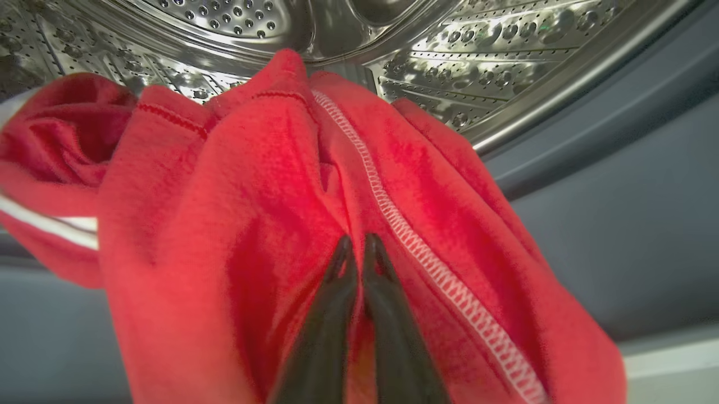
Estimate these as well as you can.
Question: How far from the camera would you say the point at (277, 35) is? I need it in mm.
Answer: 296

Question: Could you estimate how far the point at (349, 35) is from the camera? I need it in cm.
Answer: 30.4

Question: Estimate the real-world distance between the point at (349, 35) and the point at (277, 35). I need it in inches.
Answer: 3.2

